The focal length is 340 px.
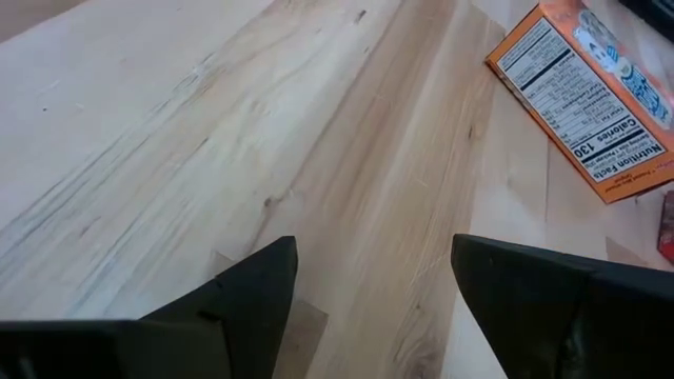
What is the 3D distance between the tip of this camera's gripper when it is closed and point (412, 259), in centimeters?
3.0

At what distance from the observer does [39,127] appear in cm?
10.0

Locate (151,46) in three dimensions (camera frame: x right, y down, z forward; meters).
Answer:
(-0.070, -0.054, 0.125)

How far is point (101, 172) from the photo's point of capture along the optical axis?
10.2cm

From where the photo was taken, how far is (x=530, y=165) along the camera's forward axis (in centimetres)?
18.9

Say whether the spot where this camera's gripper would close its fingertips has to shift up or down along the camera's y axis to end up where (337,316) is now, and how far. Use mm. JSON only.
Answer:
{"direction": "down", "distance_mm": 22}

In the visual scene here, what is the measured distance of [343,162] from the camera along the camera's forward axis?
0.456 feet

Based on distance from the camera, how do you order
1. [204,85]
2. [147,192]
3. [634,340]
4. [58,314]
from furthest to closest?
[204,85], [147,192], [58,314], [634,340]

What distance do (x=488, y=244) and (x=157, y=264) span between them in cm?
9.2

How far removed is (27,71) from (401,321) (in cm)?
14.6

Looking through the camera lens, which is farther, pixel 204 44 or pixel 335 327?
pixel 204 44

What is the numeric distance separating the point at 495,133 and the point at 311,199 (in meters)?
0.120

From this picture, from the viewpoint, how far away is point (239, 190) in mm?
117

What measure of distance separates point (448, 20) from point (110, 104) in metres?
0.198

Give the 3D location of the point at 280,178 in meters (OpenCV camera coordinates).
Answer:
(-0.022, -0.005, 0.125)

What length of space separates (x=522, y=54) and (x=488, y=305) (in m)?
0.174

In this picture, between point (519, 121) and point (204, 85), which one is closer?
point (204, 85)

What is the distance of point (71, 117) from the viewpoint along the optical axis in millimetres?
105

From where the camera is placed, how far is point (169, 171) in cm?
11.0

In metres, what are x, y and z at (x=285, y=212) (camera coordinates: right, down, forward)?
(-0.019, 0.007, 0.120)

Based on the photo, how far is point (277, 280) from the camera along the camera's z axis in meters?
0.086

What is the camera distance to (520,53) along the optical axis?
0.655ft

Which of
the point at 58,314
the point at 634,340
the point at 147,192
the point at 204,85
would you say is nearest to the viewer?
the point at 634,340

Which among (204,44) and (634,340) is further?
(204,44)

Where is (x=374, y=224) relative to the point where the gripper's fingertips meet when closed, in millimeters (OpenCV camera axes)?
(3, -6, 23)

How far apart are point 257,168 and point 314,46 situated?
7.3 centimetres

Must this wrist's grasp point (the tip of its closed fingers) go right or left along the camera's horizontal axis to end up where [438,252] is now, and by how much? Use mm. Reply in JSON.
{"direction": "right", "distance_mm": 30}
